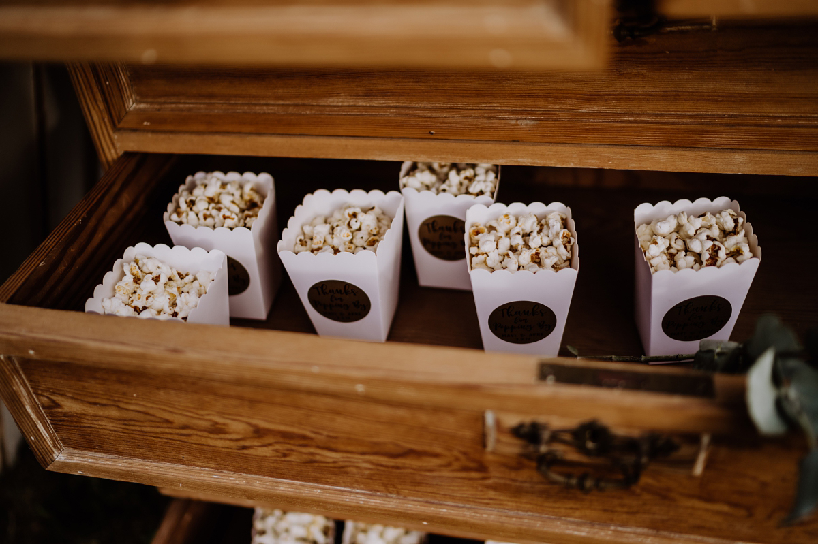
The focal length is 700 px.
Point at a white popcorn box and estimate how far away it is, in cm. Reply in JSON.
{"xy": [688, 289], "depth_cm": 48.5}
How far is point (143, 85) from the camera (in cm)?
54.0
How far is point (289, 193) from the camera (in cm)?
67.6
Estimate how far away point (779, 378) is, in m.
0.355
